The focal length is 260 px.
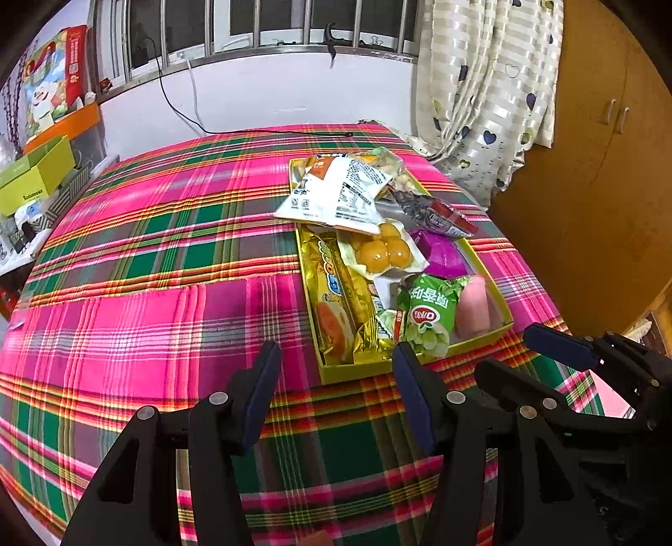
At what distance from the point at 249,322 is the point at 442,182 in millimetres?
368

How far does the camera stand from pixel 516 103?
52.9 centimetres

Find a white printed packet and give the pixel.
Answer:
(336, 193)

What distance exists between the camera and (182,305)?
0.660 ft

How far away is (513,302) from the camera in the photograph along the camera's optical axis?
0.734ft

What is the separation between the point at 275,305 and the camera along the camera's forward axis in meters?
0.209

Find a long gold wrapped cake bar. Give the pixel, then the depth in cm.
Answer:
(336, 303), 17.5 cm

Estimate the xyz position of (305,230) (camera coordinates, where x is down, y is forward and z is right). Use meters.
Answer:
(-0.045, 0.221, -0.025)

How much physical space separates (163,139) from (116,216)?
55.9 centimetres

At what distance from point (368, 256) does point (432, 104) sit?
71.2 cm

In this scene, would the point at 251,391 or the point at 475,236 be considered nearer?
the point at 251,391

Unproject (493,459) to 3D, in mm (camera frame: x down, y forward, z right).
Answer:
(129, 128, 117)

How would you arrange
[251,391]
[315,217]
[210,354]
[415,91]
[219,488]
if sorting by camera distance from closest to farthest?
[219,488] → [251,391] → [210,354] → [315,217] → [415,91]

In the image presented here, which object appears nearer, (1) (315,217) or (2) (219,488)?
(2) (219,488)

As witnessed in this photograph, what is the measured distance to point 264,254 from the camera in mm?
247

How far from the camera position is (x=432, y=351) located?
0.493 ft

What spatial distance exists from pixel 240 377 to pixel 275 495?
0.100m

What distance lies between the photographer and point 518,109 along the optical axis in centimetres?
54.1

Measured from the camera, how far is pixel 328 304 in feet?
0.563
